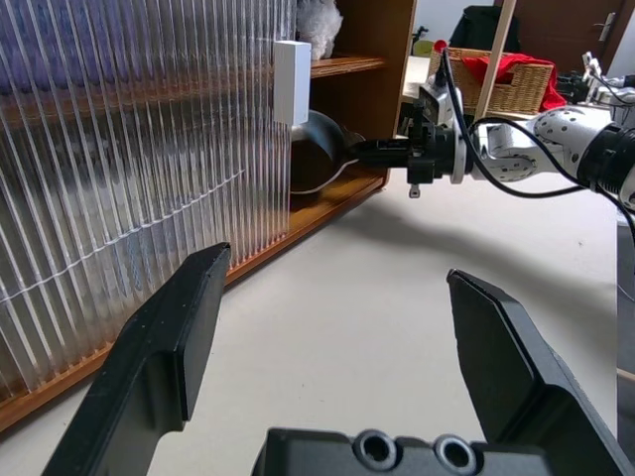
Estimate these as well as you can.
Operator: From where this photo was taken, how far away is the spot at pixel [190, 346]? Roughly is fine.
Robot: 3 inches
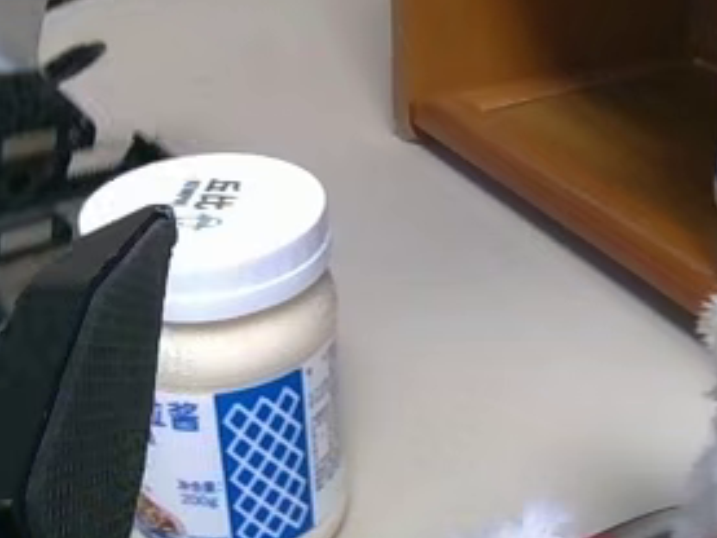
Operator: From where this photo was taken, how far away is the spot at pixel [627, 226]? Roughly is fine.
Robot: 14 inches
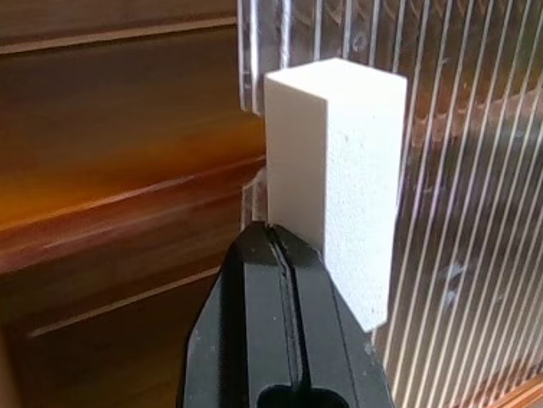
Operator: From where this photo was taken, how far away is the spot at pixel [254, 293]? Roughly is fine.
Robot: 3 inches
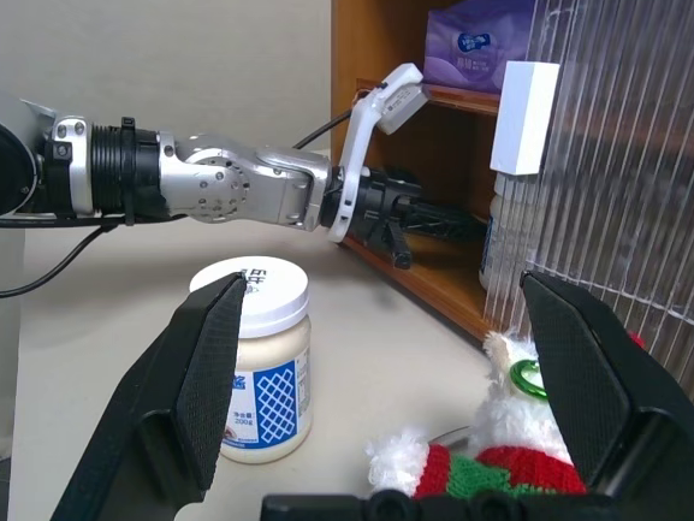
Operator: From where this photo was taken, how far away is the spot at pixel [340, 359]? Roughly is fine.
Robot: 13 inches
